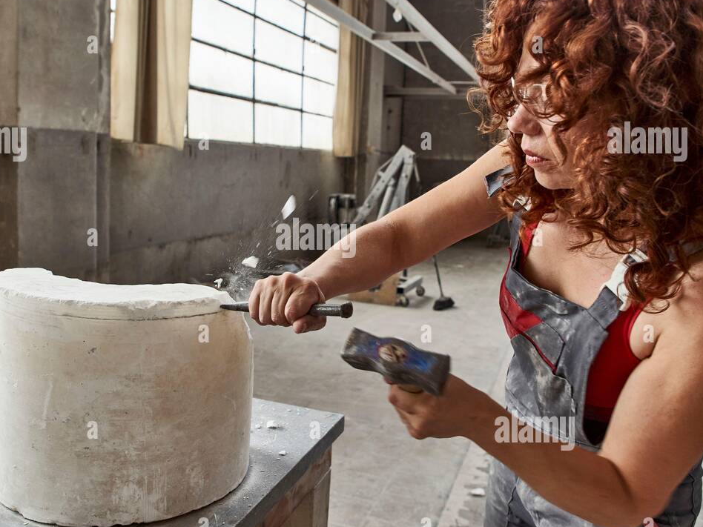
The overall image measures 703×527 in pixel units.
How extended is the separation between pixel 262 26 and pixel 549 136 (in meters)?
7.59

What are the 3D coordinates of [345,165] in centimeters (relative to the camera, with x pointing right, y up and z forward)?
(-12, 174, 1166)

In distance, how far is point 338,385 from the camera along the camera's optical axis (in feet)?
15.3

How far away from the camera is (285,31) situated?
8728 mm

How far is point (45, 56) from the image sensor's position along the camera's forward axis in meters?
3.92

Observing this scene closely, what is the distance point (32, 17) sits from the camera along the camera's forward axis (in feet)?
12.5

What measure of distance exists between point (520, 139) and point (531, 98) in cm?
19

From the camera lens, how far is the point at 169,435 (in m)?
1.32

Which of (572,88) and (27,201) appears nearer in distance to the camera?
(572,88)

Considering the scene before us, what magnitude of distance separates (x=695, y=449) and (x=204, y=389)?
2.93 ft

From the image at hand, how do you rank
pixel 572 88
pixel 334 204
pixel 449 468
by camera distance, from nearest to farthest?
1. pixel 572 88
2. pixel 449 468
3. pixel 334 204

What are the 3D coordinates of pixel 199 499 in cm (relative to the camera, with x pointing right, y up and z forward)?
(-33, -51, 139)

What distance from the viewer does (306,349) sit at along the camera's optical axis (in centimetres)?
545

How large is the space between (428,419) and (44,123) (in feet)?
12.4

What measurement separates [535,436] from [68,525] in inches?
37.7

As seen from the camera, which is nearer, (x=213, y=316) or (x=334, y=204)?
(x=213, y=316)

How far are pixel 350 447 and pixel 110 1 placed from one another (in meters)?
3.83

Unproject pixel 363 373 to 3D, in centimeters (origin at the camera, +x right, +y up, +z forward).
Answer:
(9, -82, 486)

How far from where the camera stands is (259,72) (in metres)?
8.15

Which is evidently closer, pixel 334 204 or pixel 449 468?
pixel 449 468

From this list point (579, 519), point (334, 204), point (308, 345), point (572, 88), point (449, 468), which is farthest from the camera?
point (334, 204)

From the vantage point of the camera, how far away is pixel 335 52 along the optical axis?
1055 centimetres

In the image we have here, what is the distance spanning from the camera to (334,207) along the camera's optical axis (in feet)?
29.3
